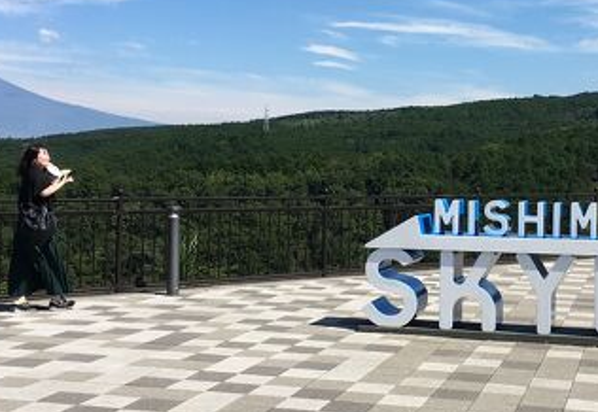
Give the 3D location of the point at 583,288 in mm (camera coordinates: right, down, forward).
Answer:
(3826, 1117, 12242)

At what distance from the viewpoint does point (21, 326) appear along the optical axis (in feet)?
31.6

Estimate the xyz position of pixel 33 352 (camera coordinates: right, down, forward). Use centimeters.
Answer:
(-224, 124, 833)

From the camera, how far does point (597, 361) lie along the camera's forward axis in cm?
775

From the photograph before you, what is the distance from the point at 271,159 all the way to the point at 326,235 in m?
33.4

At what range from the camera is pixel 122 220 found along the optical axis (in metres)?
11.6

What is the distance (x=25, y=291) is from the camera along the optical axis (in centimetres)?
1042

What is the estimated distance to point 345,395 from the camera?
22.0 feet

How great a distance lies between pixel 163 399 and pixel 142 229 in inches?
283

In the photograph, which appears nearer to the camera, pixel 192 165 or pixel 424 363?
pixel 424 363

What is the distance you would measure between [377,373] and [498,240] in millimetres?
2069

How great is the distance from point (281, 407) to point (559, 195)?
9309mm

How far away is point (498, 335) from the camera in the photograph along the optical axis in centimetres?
864

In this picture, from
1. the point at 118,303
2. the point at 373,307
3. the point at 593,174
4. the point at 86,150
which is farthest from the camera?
the point at 86,150

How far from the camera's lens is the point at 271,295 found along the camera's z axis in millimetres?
11663

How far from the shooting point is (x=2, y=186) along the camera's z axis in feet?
99.2

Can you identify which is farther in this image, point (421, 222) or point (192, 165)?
point (192, 165)

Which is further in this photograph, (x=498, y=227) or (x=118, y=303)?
(x=118, y=303)

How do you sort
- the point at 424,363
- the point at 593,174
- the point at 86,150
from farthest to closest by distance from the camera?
1. the point at 86,150
2. the point at 593,174
3. the point at 424,363

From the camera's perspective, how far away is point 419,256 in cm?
939

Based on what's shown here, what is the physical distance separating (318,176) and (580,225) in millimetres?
29412

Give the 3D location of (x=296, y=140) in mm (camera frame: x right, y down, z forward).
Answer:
(-162, -4791, 68384)

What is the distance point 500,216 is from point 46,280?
195 inches
